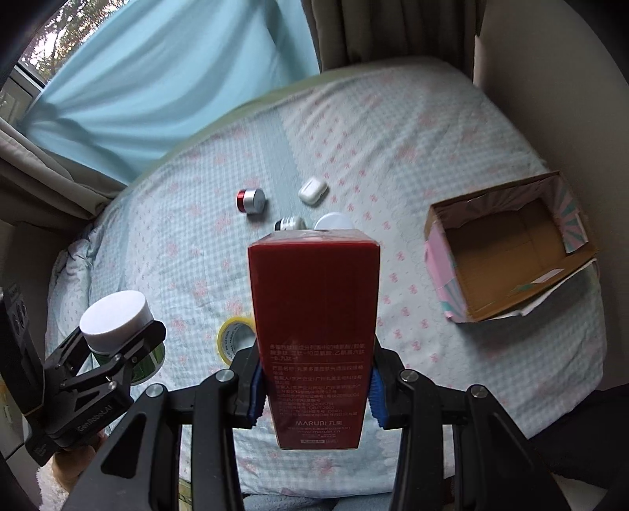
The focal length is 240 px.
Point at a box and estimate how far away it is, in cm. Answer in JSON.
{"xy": [313, 281], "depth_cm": 7.5}
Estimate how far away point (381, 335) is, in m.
0.372
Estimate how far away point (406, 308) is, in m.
0.372
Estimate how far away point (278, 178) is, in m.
0.499
